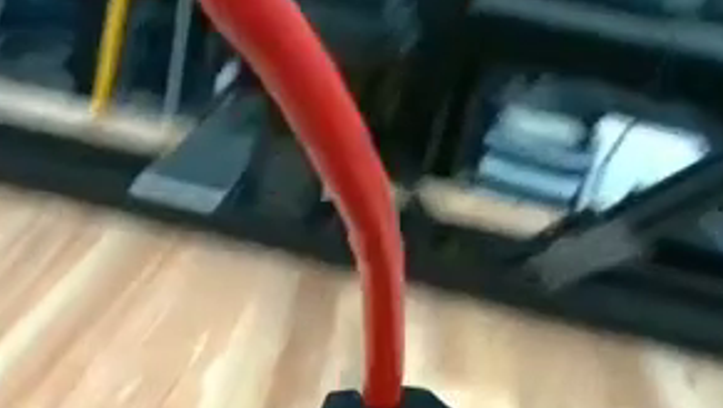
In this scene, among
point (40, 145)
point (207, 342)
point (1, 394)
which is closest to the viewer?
point (1, 394)

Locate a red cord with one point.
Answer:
(378, 386)

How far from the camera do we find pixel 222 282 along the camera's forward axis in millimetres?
409

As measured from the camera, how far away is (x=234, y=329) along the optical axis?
1.213 ft

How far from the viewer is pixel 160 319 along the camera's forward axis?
0.362 meters

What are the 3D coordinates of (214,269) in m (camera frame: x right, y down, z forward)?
(-0.078, 0.035, 0.419)

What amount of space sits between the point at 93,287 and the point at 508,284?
0.220m

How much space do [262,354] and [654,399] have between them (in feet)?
0.632

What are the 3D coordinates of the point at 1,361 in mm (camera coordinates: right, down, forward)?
(-144, 63, 305)

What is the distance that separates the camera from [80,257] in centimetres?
40.2

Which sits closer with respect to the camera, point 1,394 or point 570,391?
point 1,394

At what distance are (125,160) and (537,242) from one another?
25.2 centimetres

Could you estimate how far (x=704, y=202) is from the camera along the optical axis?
42.0cm

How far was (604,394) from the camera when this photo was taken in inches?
15.34

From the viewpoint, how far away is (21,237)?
40.8 centimetres

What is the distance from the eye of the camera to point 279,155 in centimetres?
44.8

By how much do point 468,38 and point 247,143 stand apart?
36.4cm

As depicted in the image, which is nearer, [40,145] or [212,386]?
[212,386]
